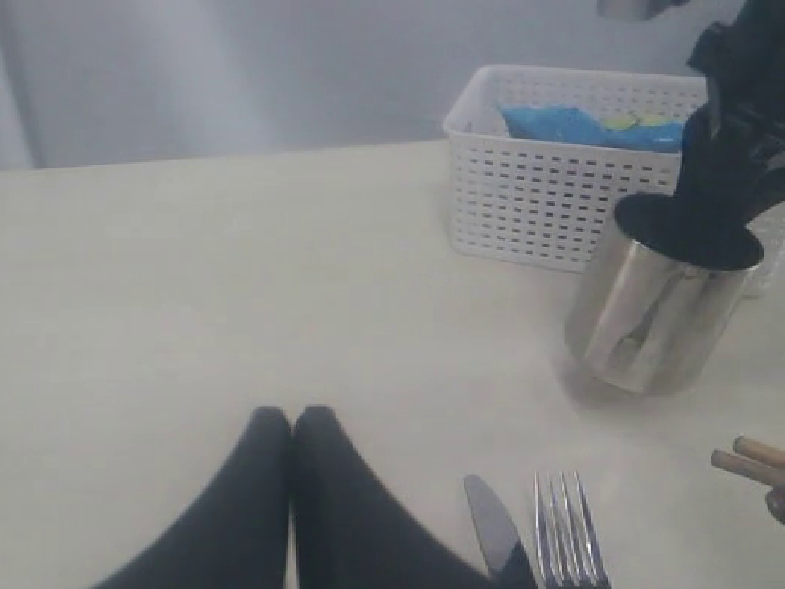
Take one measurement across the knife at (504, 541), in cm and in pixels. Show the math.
Actual span ≈ 1.6 cm
Edges: (482, 549), (518, 537)
Span in pixels = sqrt((518 - 482)^2 + (549 - 537)^2) = 38 px
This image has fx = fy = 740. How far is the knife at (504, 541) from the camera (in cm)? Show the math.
Distance = focal length * actual span / span in pixels = 740 * 1.6 / 38 = 31.2 cm
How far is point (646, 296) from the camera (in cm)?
33.9
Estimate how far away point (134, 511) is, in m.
0.350
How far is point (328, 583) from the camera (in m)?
0.069
